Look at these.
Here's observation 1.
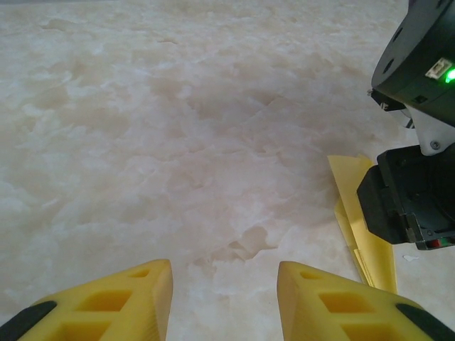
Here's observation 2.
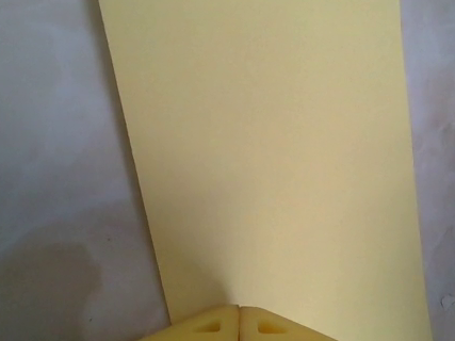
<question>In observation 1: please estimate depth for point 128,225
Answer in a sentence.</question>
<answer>It's roughly 25.6 centimeters from the lens.</answer>
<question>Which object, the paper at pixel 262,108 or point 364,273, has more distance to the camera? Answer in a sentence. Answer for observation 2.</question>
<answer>It would be point 364,273.</answer>
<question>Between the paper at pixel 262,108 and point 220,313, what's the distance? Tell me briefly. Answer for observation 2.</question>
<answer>About 4.6 centimeters.</answer>
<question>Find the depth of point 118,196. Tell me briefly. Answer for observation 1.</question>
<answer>27.0 centimeters, roughly.</answer>
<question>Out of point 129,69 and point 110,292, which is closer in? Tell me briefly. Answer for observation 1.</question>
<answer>Point 110,292, by the look of it.</answer>
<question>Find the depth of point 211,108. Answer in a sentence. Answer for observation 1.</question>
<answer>It's roughly 34.5 centimeters from the lens.</answer>
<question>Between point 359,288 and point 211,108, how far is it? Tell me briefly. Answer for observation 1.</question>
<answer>Around 29.8 centimeters.</answer>
